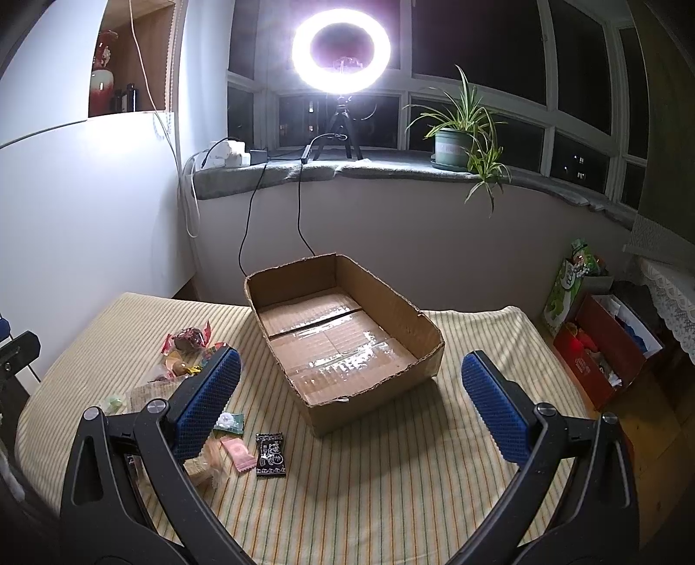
### If the gripper fingers can only open to 10cm, is the box near (348, 344) too wide to fit between them?
(A) No
(B) Yes
(B) Yes

### Relative position in the image: is the box near (348, 344) right or left of the green mint packet?
(A) left
(B) right
(B) right

### If the box near (348, 344) were pushed to the green mint packet, would it move closer to the viewer or farther from the viewer?
(A) closer
(B) farther
(A) closer

